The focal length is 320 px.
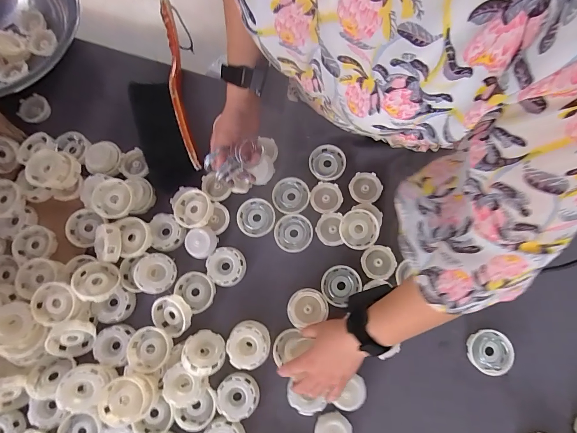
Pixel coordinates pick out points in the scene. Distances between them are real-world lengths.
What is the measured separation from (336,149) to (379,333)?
33.0 centimetres

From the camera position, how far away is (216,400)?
19.98 inches

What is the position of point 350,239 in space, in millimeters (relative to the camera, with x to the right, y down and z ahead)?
(107, 40, 544)

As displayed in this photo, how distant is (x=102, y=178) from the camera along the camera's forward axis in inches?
22.95

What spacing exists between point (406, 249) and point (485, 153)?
0.491ft

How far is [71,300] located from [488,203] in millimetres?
593

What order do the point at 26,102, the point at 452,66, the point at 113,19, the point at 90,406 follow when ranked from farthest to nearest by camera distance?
the point at 113,19 > the point at 26,102 > the point at 90,406 > the point at 452,66

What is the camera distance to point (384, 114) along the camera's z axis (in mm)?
285

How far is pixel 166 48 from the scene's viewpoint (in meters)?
1.517

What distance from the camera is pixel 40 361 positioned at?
1.788 ft

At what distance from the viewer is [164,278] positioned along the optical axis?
553mm

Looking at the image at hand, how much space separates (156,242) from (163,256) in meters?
0.031

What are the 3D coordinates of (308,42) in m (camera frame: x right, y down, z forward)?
(0.019, -0.154, 0.287)

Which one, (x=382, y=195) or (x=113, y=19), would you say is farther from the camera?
(x=113, y=19)

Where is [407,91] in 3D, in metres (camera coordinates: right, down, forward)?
(0.096, -0.099, 0.250)

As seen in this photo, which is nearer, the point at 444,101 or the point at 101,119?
the point at 444,101

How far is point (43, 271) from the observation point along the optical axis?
56.4 cm

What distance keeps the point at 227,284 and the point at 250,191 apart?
16.3cm

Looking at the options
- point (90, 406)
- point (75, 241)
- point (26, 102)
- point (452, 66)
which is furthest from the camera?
point (26, 102)

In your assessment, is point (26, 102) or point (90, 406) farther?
point (26, 102)

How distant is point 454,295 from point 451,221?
7.5cm

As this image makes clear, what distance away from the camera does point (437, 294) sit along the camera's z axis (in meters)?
0.328

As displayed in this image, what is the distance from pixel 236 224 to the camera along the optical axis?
569mm
